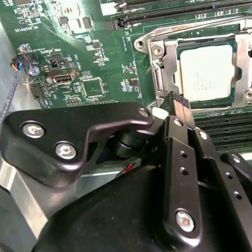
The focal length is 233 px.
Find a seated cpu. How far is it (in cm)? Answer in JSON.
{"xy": [206, 68], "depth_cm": 17.4}
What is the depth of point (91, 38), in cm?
17.0
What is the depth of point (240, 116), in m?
0.208
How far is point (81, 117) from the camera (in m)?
0.089
